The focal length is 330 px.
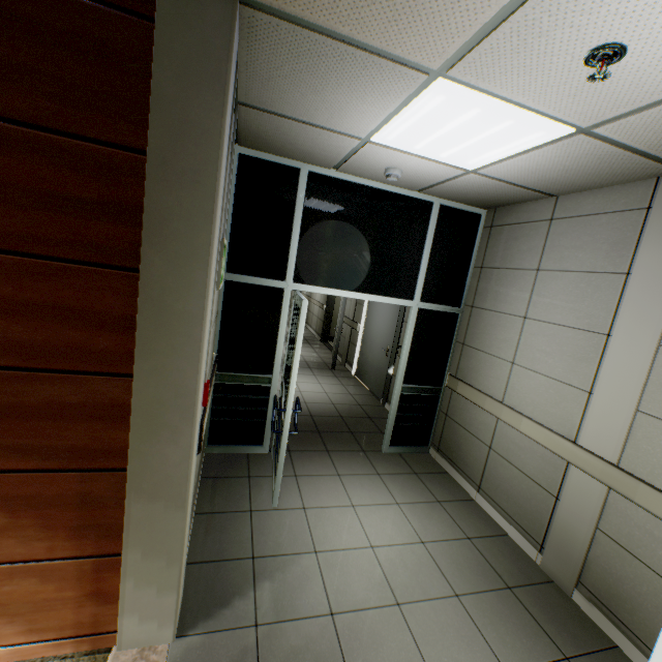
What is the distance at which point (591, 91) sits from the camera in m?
1.60

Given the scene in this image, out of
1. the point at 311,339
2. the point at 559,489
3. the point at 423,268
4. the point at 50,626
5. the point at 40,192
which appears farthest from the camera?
the point at 311,339

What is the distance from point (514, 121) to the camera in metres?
1.98

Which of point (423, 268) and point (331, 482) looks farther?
point (423, 268)

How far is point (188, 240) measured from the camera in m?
1.50

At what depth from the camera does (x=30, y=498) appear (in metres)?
1.58

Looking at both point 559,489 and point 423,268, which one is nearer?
point 559,489

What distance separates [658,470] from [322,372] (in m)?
5.76

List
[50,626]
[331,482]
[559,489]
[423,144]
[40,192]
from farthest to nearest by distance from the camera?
[331,482], [559,489], [423,144], [50,626], [40,192]

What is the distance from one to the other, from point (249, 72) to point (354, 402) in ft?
16.5

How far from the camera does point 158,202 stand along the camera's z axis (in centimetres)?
144

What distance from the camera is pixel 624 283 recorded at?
8.39 ft

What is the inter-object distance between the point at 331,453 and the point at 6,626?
3019mm

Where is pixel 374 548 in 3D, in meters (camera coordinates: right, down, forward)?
(0.38, 1.86, 2.83)

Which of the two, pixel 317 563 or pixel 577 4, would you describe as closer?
pixel 577 4

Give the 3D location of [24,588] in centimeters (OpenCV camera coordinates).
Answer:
(-154, 129, 167)

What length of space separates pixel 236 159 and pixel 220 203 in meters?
1.92

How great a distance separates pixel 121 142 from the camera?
139 centimetres

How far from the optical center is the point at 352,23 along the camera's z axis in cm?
142

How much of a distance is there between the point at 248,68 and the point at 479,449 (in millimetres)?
4053

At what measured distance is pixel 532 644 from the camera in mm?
2248

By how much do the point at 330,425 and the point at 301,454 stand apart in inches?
38.2

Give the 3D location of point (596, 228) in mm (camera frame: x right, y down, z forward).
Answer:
(2247, -871, 2803)
